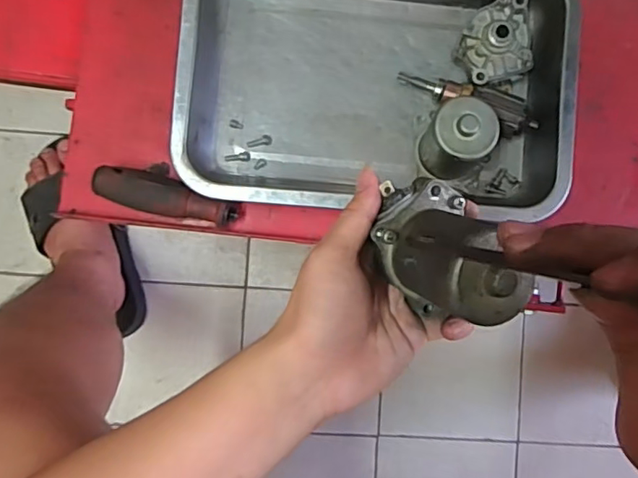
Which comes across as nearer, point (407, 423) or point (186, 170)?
point (186, 170)

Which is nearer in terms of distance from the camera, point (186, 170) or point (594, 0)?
point (186, 170)

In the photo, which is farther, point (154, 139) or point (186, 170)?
point (154, 139)

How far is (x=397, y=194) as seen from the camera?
1.053 ft

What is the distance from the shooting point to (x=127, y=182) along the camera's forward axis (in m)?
0.449

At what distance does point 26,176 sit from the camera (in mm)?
794

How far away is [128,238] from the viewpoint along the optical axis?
0.806m

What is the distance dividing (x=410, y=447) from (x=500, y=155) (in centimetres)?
48.3

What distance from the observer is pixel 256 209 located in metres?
0.475

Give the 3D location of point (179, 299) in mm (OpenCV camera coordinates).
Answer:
(-192, 84, 791)

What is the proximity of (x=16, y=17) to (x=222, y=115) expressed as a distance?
20.3 cm

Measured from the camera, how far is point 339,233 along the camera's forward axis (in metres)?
0.300

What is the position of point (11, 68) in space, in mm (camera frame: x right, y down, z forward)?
(-263, -146, 501)

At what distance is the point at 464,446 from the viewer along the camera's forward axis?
2.586 ft

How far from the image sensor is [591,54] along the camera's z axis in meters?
0.482

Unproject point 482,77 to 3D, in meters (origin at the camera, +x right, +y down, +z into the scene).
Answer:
(0.135, -0.133, 0.456)

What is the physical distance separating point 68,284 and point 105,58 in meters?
0.254

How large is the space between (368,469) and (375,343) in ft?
1.750

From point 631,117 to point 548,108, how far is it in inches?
3.66

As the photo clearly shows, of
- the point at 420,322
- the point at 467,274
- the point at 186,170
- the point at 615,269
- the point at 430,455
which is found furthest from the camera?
the point at 430,455

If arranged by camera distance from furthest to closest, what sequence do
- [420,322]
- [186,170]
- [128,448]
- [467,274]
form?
[186,170] → [420,322] → [128,448] → [467,274]

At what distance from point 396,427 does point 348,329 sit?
55.0 centimetres

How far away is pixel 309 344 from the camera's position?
0.288 meters
